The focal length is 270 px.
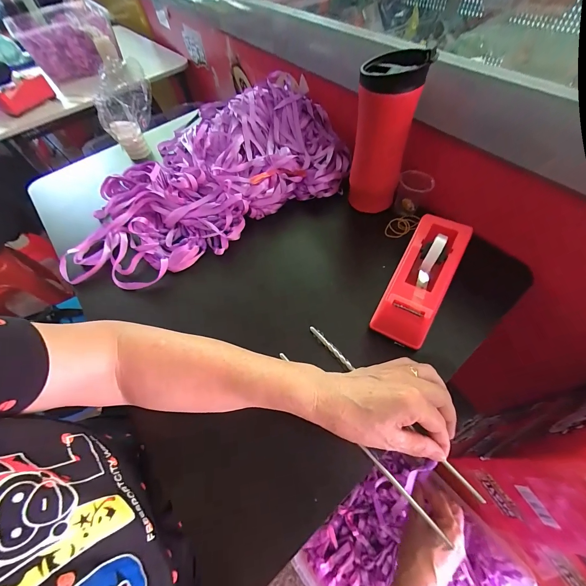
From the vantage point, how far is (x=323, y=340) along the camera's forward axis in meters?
0.330

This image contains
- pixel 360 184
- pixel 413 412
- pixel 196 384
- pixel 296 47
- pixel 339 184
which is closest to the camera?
pixel 413 412

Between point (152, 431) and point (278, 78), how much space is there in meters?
0.700

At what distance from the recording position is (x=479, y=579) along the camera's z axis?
46.7cm

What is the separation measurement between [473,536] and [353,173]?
67.0 centimetres

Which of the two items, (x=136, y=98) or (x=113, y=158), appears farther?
(x=113, y=158)

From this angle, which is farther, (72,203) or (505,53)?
(72,203)

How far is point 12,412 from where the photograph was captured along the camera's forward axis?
209 millimetres

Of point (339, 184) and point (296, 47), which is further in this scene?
point (296, 47)

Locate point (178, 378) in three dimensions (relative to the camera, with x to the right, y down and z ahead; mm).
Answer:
(-110, 83, 264)

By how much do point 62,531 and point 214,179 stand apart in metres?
0.456

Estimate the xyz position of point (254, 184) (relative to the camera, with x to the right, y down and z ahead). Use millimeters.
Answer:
(-63, -178, 452)

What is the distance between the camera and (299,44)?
615 mm

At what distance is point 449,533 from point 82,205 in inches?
73.54

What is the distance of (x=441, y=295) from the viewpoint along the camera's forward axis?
0.302 metres

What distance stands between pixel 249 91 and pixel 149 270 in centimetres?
38.3

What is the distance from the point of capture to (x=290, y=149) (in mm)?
484

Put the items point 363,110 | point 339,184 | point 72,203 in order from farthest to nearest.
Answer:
1. point 72,203
2. point 339,184
3. point 363,110

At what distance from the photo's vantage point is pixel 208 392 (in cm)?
26.6

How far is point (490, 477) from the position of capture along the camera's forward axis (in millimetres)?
420

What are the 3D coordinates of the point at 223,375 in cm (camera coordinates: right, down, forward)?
(-6.5, 7.8, 26.0)

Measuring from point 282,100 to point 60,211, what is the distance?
1.546 m

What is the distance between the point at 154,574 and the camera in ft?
0.743
